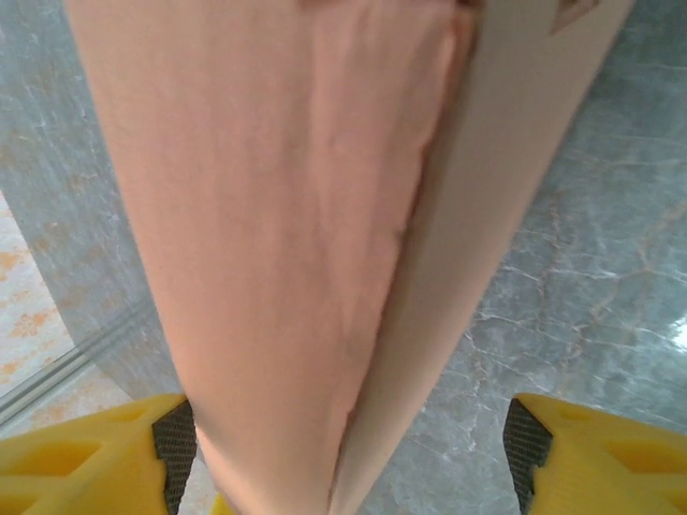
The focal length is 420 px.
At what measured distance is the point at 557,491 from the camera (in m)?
0.071

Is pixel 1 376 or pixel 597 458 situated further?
pixel 1 376

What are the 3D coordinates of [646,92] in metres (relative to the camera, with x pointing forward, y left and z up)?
(0.101, -0.073, 0.039)

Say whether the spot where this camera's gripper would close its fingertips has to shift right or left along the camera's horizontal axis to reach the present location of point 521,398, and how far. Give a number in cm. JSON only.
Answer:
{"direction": "right", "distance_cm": 3.5}

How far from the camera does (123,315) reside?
0.444 metres

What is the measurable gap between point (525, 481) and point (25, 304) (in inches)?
27.61

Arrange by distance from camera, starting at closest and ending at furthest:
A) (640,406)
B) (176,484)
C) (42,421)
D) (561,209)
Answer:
(176,484), (561,209), (640,406), (42,421)

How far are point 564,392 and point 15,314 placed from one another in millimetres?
695

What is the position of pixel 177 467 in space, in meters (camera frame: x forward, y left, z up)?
(0.085, 0.035, -0.043)

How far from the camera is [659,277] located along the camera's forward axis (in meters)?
0.122

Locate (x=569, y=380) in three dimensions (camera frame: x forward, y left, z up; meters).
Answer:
(0.161, -0.086, -0.049)

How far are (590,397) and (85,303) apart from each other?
0.542m

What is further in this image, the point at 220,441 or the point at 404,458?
the point at 404,458

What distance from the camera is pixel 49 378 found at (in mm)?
702

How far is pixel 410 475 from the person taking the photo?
0.278m

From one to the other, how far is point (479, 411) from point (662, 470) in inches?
5.59

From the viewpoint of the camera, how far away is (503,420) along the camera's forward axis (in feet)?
0.641

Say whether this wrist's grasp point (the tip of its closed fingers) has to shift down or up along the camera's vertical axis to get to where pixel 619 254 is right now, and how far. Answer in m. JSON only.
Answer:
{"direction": "up", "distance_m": 0.035}

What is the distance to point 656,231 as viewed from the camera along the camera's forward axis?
0.116 metres

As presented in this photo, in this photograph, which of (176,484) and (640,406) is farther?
(640,406)

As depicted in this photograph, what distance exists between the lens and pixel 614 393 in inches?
6.03

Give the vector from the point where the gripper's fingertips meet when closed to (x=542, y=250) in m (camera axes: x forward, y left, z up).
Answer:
(0.045, -0.064, 0.036)

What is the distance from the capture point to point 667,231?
0.115m

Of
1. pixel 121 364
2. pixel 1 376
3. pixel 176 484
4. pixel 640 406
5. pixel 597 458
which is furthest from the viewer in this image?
pixel 1 376

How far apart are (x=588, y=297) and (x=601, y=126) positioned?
58 millimetres

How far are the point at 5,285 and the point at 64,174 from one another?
0.326 meters

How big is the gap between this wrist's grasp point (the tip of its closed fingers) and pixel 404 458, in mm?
205
